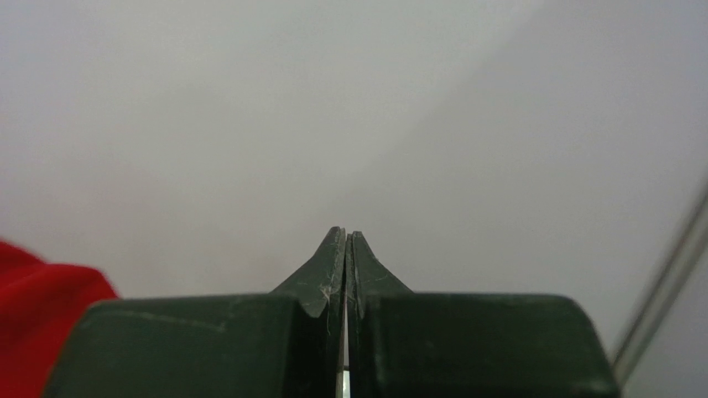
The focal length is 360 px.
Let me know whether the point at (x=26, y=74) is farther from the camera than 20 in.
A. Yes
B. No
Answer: B
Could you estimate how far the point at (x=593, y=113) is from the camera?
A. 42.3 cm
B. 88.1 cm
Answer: A
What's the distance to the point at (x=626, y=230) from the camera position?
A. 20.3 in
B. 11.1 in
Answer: A
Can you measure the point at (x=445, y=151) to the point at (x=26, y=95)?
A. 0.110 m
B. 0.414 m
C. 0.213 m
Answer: B
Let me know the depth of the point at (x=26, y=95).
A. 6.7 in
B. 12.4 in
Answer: B
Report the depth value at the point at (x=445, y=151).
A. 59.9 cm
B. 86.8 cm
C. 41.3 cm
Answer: C
